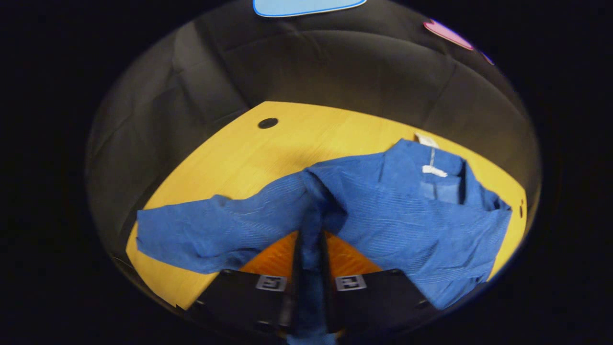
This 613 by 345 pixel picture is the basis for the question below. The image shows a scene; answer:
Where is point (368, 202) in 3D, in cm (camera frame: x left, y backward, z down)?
(-7.1, -16.9, 3.4)

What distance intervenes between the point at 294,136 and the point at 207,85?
47.4 centimetres

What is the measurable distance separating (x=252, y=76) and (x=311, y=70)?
0.704 ft

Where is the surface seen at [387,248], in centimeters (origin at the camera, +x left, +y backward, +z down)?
(-8.2, -12.8, 8.5)

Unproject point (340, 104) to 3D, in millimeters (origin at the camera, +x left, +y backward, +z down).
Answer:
(-88, -377, -225)

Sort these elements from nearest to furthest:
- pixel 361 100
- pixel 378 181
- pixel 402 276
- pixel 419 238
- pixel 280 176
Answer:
pixel 402 276, pixel 419 238, pixel 378 181, pixel 280 176, pixel 361 100

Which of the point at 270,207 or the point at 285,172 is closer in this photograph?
the point at 270,207

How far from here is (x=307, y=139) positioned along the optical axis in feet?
0.969

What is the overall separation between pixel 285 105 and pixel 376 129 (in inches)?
11.43

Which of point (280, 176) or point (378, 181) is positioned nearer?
point (378, 181)

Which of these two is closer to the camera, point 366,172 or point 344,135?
point 366,172

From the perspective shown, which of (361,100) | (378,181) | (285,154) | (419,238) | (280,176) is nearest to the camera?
(419,238)

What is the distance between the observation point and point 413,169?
0.203 meters

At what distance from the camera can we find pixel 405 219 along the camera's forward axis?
152mm

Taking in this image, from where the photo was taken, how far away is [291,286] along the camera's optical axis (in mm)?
61

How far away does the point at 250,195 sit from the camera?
21.1cm

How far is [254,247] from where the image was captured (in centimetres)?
15.2

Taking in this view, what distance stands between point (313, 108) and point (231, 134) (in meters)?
0.242

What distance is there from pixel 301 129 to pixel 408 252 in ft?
1.047

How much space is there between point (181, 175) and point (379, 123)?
0.501 meters

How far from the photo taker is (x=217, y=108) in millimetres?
509

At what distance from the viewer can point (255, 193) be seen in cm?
21.2

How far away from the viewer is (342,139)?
0.288 metres
